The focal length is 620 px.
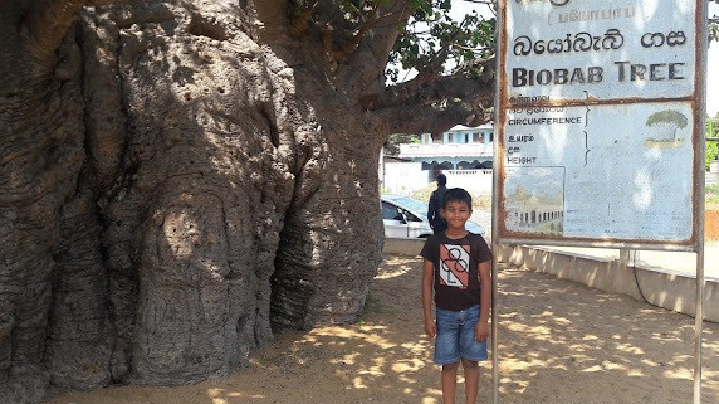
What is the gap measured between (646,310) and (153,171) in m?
5.95

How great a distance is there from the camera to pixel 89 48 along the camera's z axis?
4.55 meters

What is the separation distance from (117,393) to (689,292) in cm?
627

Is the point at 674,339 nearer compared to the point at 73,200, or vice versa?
the point at 73,200

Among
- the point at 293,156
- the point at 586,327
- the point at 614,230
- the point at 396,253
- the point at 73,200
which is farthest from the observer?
the point at 396,253

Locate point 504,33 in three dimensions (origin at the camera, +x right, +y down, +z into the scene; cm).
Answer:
(95, -110, 400)

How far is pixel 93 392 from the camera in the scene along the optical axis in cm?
427

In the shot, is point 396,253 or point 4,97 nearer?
point 4,97

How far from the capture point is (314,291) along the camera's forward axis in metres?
5.81

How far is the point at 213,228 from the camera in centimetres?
455

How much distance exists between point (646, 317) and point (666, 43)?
14.3 feet

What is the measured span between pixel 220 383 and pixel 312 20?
141 inches

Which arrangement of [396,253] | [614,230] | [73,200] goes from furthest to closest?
[396,253] > [73,200] > [614,230]

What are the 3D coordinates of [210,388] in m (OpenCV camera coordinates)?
(-1.04, 1.30, 4.36)

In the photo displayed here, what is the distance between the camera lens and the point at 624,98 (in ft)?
12.3

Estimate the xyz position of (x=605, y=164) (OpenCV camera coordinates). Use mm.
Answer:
(1532, -235, 3815)

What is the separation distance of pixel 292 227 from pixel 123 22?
2.22m

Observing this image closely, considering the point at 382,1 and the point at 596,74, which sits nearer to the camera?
the point at 596,74

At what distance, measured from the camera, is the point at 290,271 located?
5.79 metres

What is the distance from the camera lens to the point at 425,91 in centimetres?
770

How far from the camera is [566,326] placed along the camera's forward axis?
655 cm

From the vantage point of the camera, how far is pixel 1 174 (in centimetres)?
395

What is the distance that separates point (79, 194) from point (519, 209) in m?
3.13
